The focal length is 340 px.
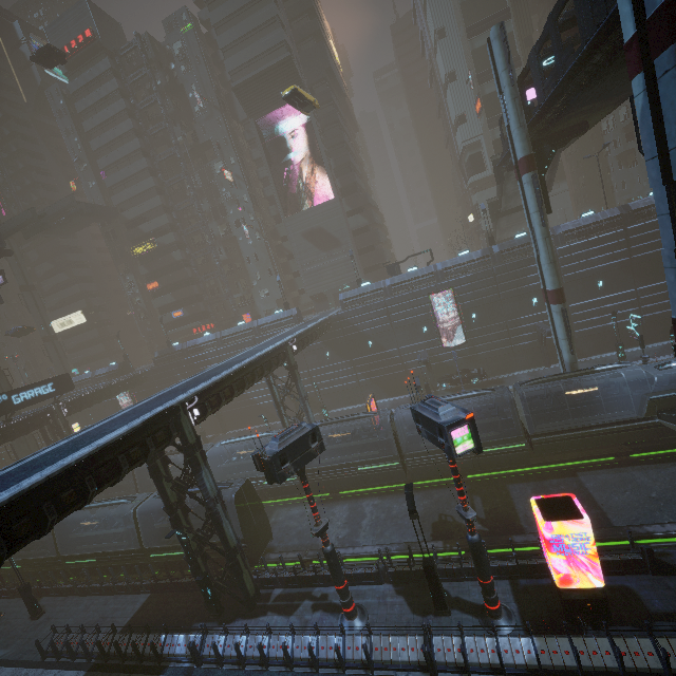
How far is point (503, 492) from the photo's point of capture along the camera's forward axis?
22047mm

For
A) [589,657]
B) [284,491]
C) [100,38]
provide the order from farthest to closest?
[100,38] → [284,491] → [589,657]

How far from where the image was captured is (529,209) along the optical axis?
23.2 meters

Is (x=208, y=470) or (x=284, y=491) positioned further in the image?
(x=284, y=491)

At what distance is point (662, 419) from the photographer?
64.7 ft

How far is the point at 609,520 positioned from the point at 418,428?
1319cm

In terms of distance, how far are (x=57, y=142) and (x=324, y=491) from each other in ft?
283

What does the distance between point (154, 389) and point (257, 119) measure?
44.4 metres

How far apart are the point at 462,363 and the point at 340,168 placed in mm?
34297

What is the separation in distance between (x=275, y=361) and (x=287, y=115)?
57.8m

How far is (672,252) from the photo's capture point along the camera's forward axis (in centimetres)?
1104

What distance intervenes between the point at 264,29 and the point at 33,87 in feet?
166

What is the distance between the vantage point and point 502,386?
3531 centimetres

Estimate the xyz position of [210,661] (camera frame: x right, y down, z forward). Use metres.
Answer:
(-5.89, 14.98, 15.64)

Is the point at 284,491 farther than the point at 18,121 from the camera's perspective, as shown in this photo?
No

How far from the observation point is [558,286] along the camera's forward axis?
23109 mm

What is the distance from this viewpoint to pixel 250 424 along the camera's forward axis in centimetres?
4800

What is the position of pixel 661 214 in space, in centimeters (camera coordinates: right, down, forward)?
(1065, -405, 1112)

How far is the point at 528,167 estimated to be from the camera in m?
22.1

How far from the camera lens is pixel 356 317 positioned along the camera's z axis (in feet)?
134

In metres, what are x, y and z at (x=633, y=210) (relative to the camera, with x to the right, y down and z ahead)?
(28.33, -12.21, 32.44)

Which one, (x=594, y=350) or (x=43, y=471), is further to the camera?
(x=594, y=350)

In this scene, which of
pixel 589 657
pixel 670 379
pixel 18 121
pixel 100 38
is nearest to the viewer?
pixel 589 657
